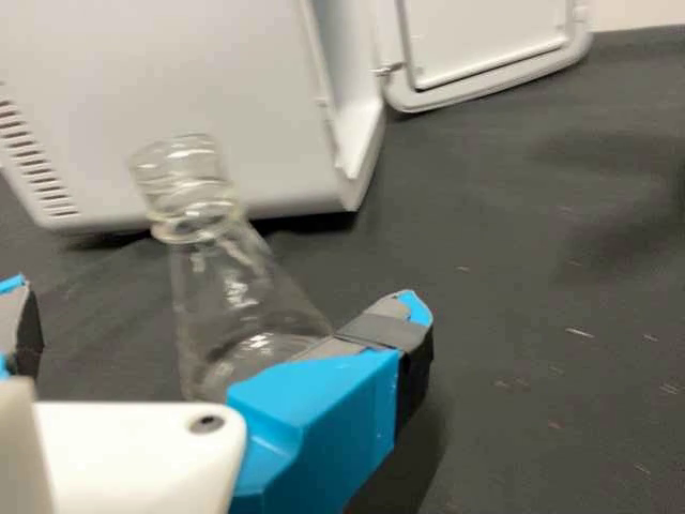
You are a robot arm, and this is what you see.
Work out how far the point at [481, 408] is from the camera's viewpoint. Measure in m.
0.219
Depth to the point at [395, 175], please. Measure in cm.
44.8
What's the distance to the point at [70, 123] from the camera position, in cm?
36.9
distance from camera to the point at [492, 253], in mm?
315
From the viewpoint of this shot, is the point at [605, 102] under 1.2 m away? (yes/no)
yes
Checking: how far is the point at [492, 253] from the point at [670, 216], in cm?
11.3
